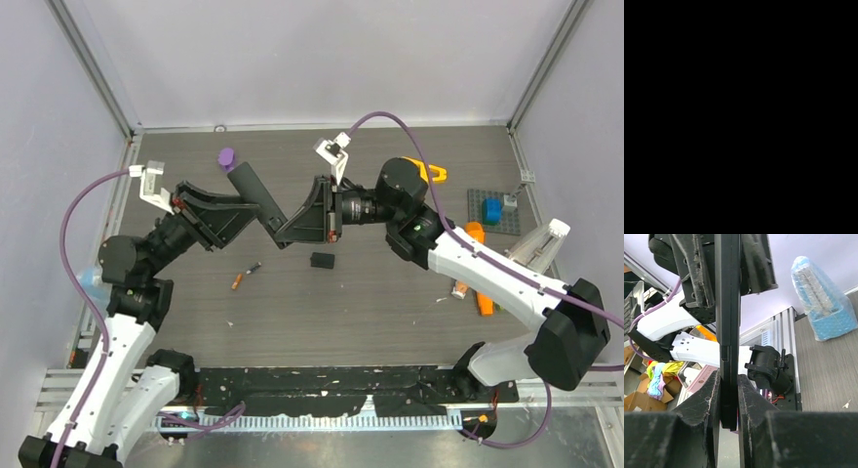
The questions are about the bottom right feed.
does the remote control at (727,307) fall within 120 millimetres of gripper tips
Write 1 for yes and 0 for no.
1
